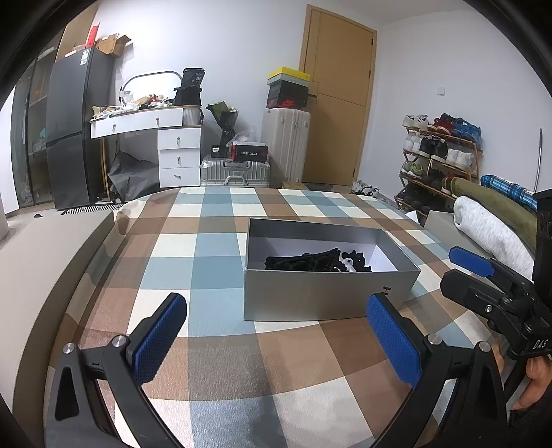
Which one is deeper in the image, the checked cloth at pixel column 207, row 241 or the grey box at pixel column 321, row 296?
checked cloth
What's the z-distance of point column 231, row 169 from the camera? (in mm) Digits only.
1327
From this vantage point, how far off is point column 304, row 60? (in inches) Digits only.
61.7
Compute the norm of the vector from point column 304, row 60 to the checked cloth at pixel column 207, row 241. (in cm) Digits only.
219.1
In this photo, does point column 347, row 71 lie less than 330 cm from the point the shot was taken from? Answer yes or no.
yes
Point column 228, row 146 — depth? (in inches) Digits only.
57.6
